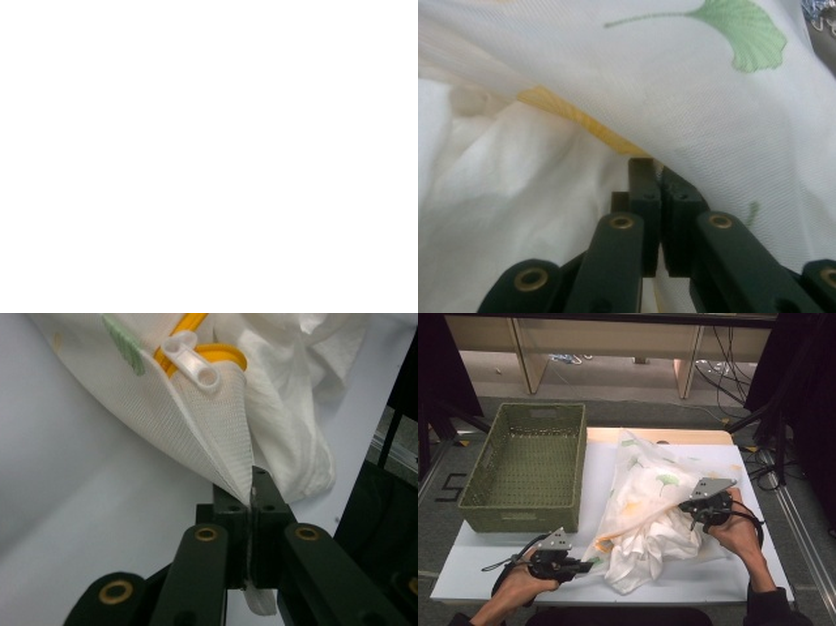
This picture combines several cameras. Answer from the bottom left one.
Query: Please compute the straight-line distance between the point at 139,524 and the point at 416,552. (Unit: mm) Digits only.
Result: 269
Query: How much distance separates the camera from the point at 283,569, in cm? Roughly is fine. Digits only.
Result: 7
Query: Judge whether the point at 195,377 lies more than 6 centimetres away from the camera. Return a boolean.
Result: true
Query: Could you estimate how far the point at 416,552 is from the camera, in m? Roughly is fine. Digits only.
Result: 0.27
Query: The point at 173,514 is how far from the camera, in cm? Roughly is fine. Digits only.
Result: 15
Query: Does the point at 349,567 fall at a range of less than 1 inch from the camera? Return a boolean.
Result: false
